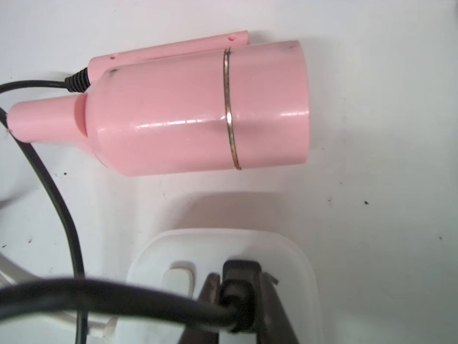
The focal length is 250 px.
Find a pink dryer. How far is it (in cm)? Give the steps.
Pixel: (193, 110)
Opposite edges: (8, 125), (308, 93)
Span in pixels = sqrt((308 - 8)^2 + (125 - 93)^2) = 302 px
Real span ≈ 15.5 cm
Depth = focal length * real span / span in pixels = 250 * 15.5 / 302 = 12.8 cm
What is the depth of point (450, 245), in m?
0.141
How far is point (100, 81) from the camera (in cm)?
13.4
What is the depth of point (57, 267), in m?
0.163
